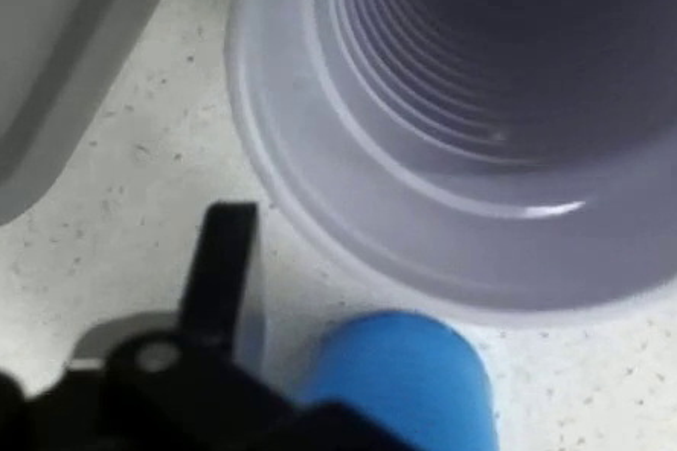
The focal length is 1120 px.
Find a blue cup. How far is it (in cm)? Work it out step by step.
Pixel: (418, 389)
Edges: (323, 338), (494, 425)
Size in pixels = √((494 − 323)² + (425 − 338)²) = 192 px
Real size ≈ 5.7 cm
Distance from the camera = focal length × real size / size in pixels = 1120 × 5.7 / 192 = 33.2 cm
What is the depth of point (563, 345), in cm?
34.0
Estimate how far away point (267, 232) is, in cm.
34.0
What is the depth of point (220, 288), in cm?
13.1
